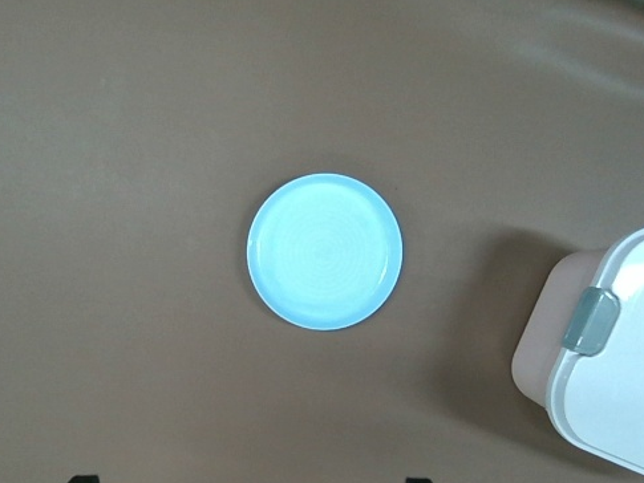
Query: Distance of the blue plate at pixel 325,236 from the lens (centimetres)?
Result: Around 62.7cm
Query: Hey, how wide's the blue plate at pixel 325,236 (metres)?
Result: Around 0.186m
